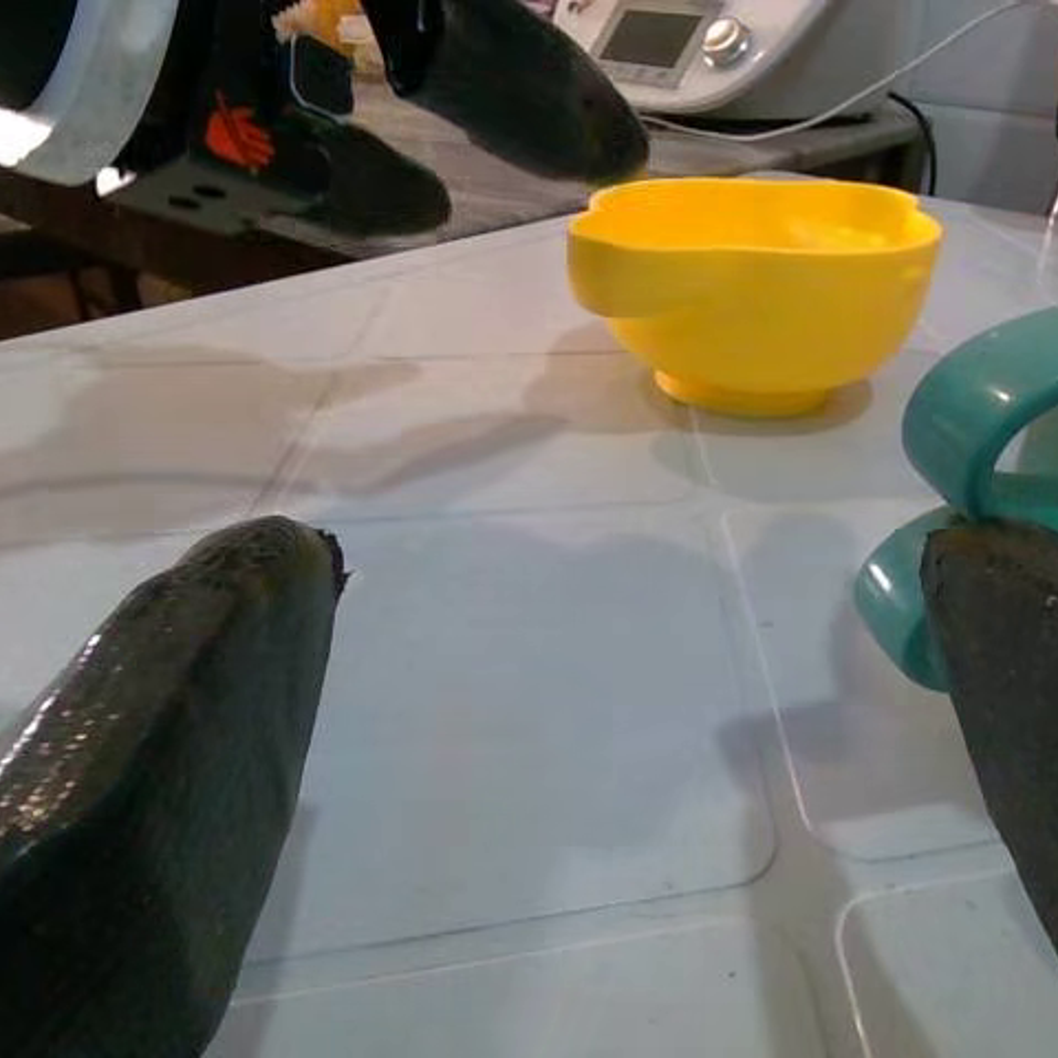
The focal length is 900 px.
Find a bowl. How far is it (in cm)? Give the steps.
Pixel: (761, 296)
Edge pixels: (577, 293), (923, 301)
Apparent span = √((923 − 577)² + (301 − 293)²) = 346 px
Physical span ≈ 10.0 cm
Depth = focal length × physical span / apparent span = 900 × 10.0 / 346 = 26.0 cm
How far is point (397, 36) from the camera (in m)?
0.17
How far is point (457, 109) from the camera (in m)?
0.18
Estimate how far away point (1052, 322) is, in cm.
10.7
